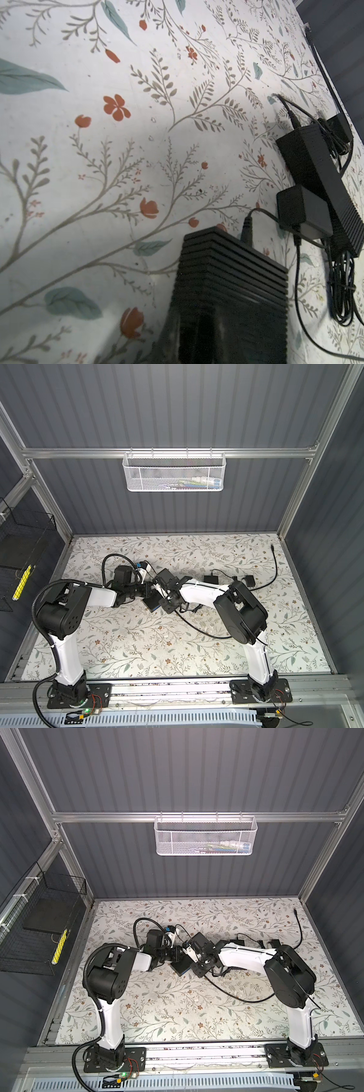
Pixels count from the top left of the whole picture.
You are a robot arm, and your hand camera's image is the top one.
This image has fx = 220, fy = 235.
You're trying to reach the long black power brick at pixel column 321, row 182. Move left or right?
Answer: Right, no doubt.
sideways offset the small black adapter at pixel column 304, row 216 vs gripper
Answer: Approximately 9.2 cm right.
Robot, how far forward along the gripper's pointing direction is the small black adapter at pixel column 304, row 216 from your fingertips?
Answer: Around 9.6 cm to go.
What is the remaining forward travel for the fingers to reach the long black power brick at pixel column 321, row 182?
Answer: 14.7 cm forward.
